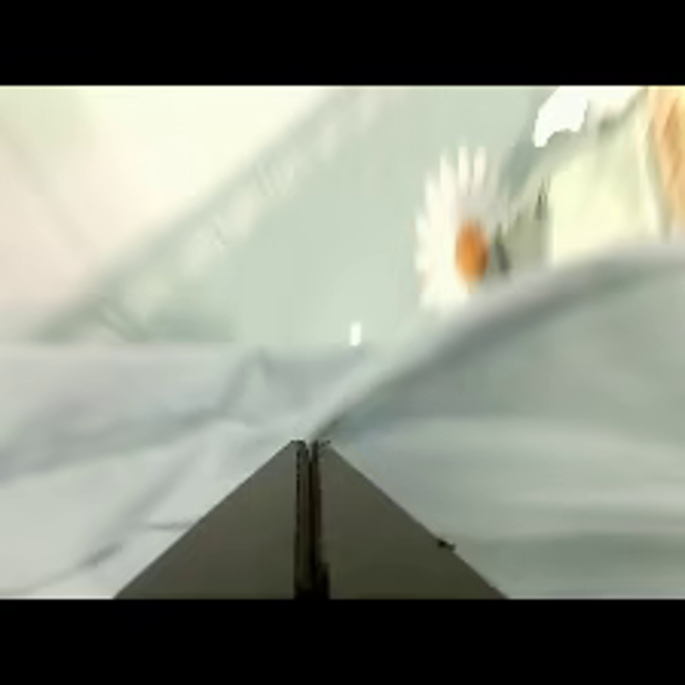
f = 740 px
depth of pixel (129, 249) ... 12.6 inches
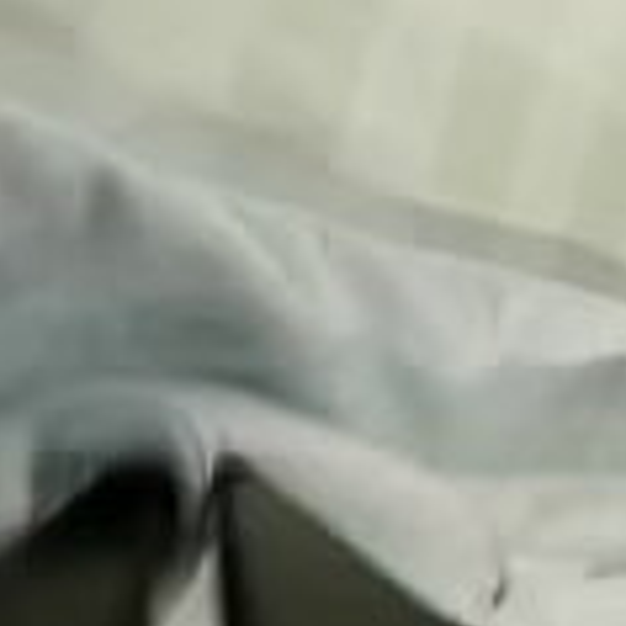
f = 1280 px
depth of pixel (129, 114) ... 9.4 inches
